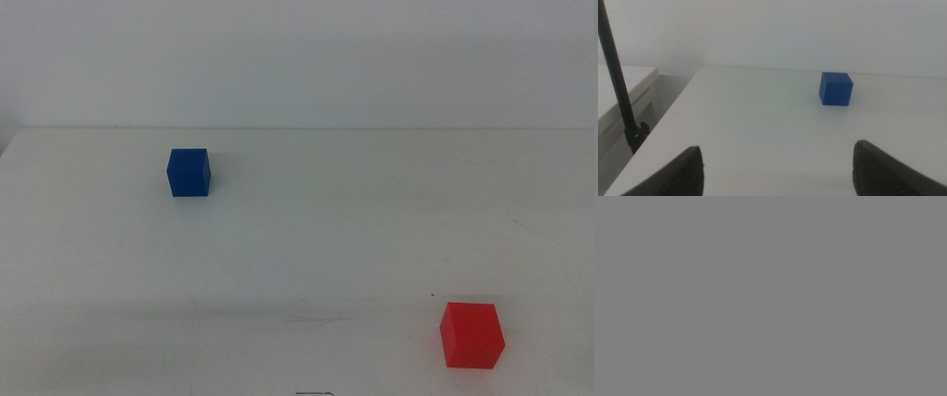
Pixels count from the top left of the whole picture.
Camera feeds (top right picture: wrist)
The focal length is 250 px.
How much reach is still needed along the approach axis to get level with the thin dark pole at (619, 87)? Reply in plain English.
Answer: For the fingertips to be even with the thin dark pole at (619, 87), the arm must advance 31.7 centimeters.
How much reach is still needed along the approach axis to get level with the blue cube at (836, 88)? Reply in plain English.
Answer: For the fingertips to be even with the blue cube at (836, 88), the arm must advance 33.9 centimeters.
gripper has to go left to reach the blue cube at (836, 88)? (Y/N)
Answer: N
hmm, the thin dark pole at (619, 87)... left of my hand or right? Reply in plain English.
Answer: Aligning the TCP with the thin dark pole at (619, 87) requires a shift to the left.
